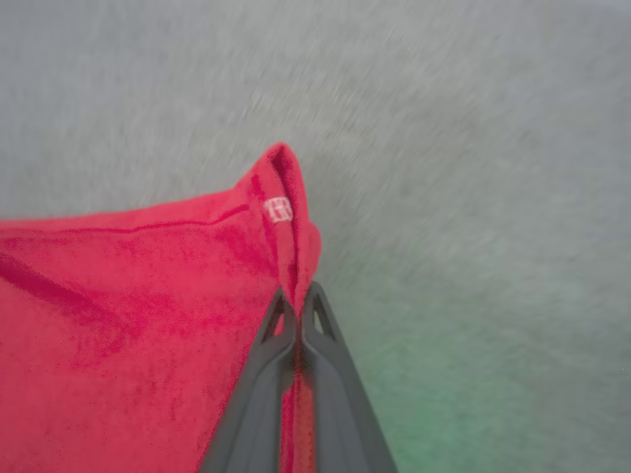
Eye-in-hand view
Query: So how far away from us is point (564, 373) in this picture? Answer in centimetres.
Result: about 12.4 centimetres
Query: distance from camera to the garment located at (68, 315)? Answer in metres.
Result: about 0.127 metres
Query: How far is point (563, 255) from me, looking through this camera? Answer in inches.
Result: about 5.3 inches
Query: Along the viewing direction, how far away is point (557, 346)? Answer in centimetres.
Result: about 12.6 centimetres
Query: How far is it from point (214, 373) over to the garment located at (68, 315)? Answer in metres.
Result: about 0.068 metres
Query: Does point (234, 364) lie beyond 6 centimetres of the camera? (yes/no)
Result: yes
